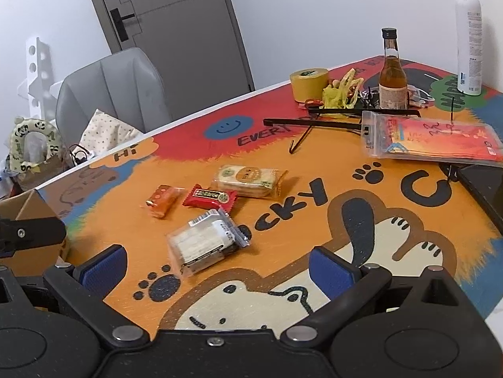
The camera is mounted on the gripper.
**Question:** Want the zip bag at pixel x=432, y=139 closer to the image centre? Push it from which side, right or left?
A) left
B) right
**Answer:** B

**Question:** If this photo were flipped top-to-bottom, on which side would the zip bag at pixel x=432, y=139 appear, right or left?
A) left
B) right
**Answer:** B

